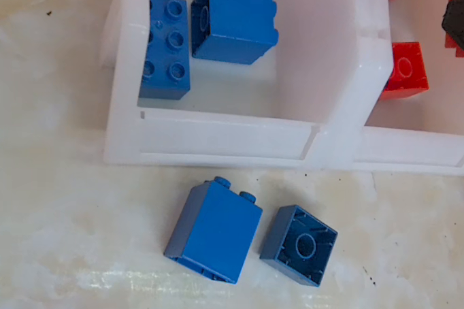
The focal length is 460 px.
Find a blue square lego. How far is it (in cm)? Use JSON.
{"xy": [216, 226], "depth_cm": 22.2}
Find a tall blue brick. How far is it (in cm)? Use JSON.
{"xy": [166, 70], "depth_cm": 23.4}
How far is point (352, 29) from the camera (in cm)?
22.0
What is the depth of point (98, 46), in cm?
24.3
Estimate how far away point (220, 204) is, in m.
0.224
